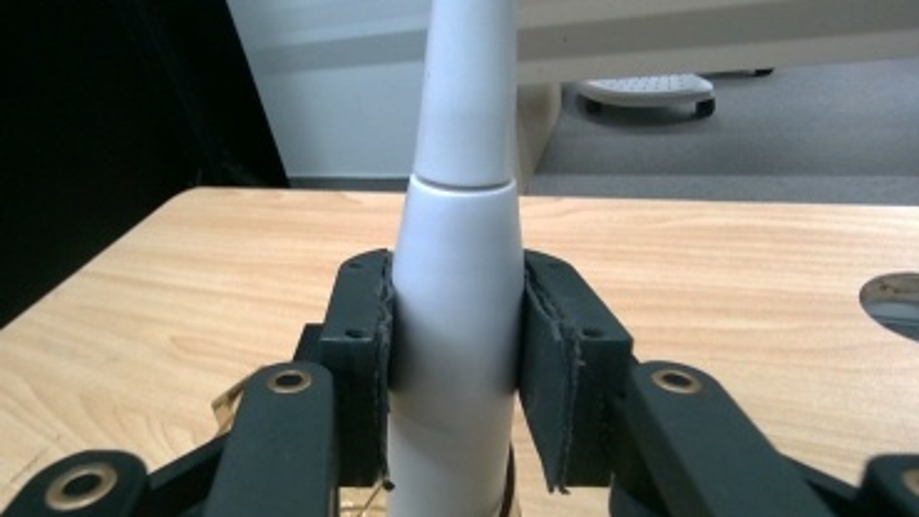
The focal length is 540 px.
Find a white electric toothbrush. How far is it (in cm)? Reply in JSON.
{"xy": [453, 272], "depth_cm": 8.5}
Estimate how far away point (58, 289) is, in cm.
43.6
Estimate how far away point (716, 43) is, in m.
1.063
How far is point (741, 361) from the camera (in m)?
0.238
